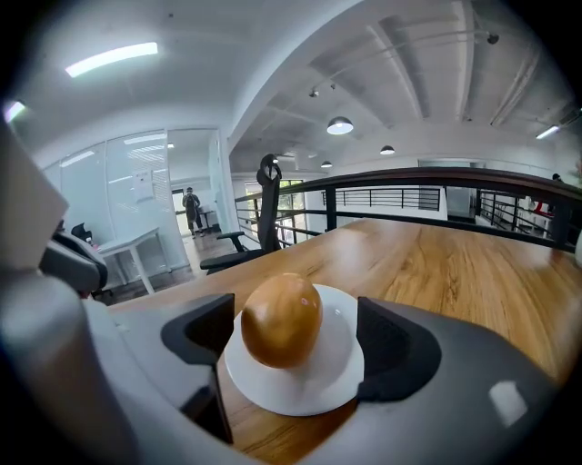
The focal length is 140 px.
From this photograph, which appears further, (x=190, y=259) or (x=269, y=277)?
(x=190, y=259)

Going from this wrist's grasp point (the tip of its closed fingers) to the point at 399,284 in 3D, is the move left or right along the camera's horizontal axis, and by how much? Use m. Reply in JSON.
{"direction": "right", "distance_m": 0.169}

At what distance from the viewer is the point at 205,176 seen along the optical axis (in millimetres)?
4026

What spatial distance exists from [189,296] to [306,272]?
0.720 ft

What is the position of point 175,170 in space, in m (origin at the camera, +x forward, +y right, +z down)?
(3.392, -3.730, -1.895)

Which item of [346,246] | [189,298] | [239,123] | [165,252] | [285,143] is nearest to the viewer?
[189,298]

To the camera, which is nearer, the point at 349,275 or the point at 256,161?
the point at 349,275

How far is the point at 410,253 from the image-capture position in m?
0.243

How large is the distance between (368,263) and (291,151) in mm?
6075

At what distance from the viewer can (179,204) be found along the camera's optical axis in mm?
3885

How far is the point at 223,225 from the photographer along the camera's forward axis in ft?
9.841

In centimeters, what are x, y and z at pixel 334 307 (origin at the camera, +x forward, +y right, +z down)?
(14.8, 5.0, 9.4)

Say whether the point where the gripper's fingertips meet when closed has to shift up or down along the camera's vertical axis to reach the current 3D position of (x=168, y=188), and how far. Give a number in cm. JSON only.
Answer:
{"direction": "up", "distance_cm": 76.2}

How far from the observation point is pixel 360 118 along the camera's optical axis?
356.8 centimetres

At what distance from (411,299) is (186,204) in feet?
16.714

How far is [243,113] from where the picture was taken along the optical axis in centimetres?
151.5

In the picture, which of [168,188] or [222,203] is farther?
[222,203]

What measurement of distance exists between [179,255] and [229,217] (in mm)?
1216

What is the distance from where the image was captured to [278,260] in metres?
0.309

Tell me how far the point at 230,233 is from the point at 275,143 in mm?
5298

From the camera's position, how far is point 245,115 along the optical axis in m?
1.548

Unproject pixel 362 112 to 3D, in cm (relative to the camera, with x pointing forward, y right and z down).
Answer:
(321.9, 217.8, -367.4)

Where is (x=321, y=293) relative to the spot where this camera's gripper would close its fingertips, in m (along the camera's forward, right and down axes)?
(0.069, 0.046, 0.035)

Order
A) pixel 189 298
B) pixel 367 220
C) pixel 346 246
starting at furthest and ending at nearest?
pixel 367 220, pixel 346 246, pixel 189 298

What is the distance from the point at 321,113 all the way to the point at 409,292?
4970 mm

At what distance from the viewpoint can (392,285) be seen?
0.171 metres

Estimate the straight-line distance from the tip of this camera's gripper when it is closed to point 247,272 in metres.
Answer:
0.185
